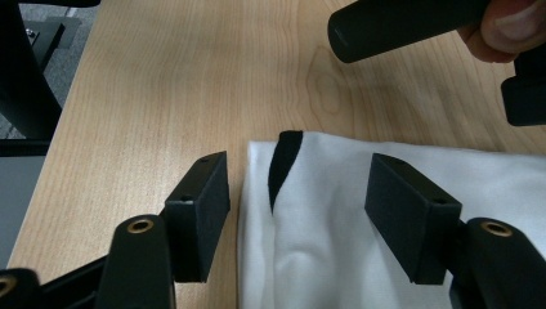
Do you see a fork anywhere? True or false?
false

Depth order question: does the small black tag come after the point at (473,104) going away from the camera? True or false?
false

